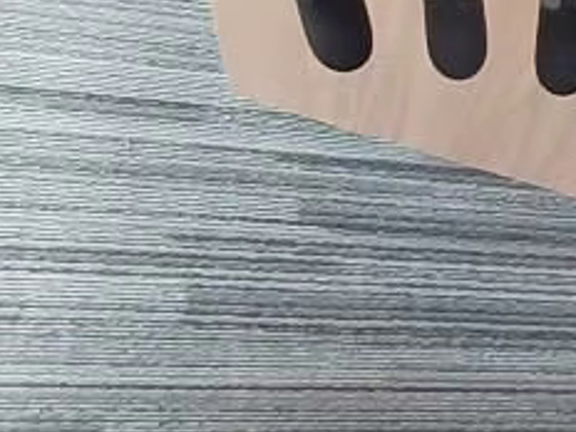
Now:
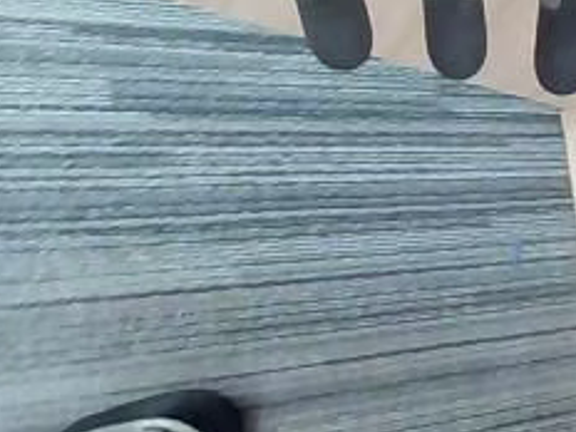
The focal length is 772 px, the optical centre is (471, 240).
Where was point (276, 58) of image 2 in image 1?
[441, 185]
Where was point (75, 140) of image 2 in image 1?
[264, 247]
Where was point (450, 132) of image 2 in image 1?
out of view
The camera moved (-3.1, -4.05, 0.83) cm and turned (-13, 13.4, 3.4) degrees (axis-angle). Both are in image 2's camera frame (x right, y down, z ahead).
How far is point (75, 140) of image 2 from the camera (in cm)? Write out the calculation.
Match in image 1: (264, 247)
Lens distortion: small
Without the rotation = (264, 247) rotated by (13, -13.4, -3.4) degrees = (40, 80)
Disparity in y = 80 − 140 = -60 px
Pixels from centre = 80 − 240 = -160 px
Depth = (focal length × move down − pixels from centre × move ahead) ÷ disparity = (772 × (-4.05) − (-160) × 0.83) ÷ (-60) = (-3126.6 − (-132.8)) ÷ (-60) = -2993.8 ÷ (-60) = 49.9 cm
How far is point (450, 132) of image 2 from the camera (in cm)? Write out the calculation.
Match in image 1: out of view, so can't triangulate
Depth ≈ 60.3 cm
